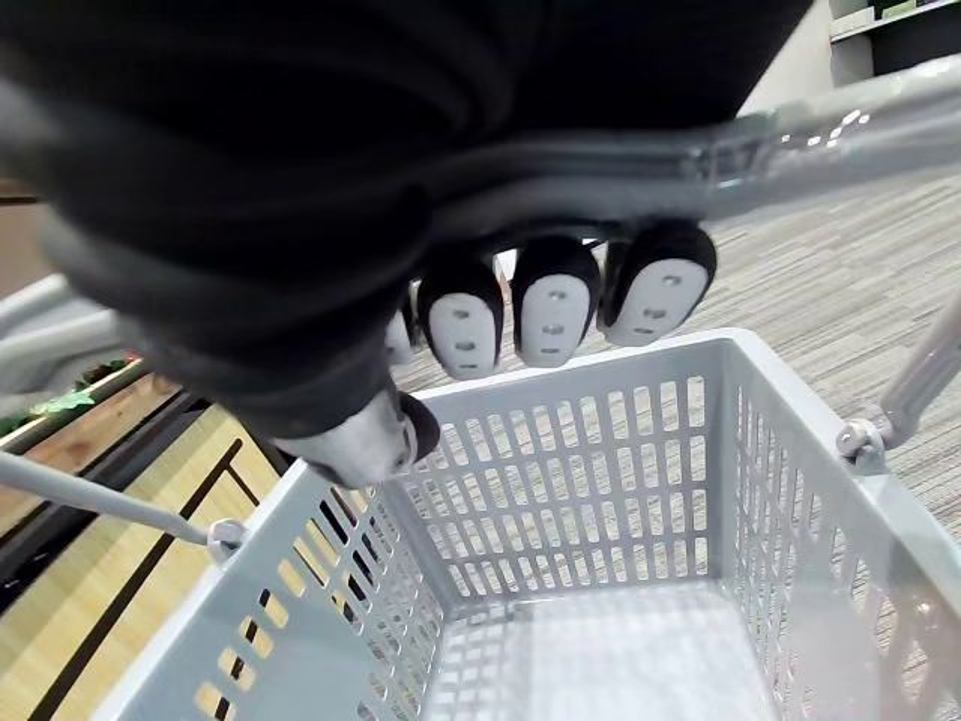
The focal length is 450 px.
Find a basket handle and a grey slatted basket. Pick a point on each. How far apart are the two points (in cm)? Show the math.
Basket handle: pixel (933, 364), depth: about 10.1 cm
Grey slatted basket: pixel (635, 533), depth: about 31.1 cm
Gap across the image: about 11.1 cm
Depth gap = 31.1 - 10.1 = 21.0 cm
Distance = sqrt(gap across the image^2 + depth gap^2) = sqrt(11.1^2 + 21.0^2) = 23.8 cm
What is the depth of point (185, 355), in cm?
6.4
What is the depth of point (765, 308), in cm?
104.5
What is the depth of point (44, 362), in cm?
8.9
